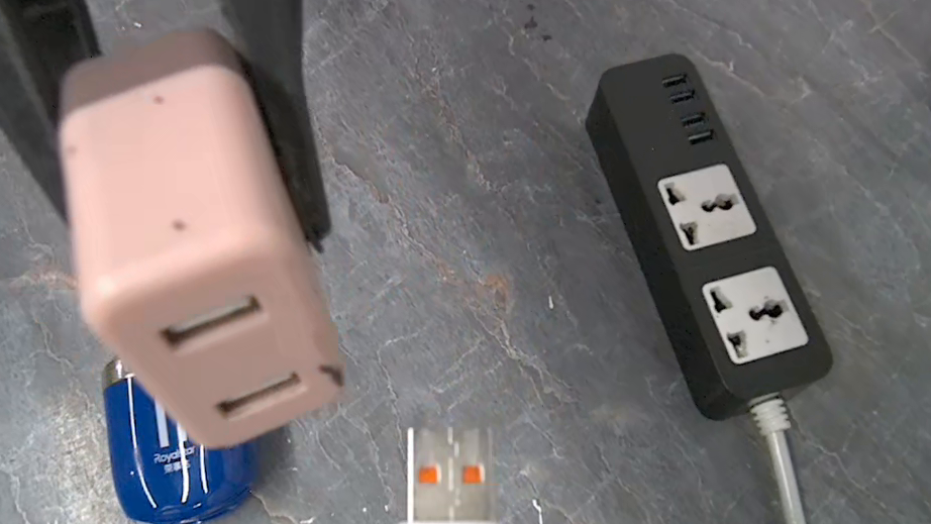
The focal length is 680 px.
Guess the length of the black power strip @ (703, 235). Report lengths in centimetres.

15.6

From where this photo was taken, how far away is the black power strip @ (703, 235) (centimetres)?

29.3

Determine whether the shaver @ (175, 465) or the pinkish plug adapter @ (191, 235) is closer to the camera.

pinkish plug adapter

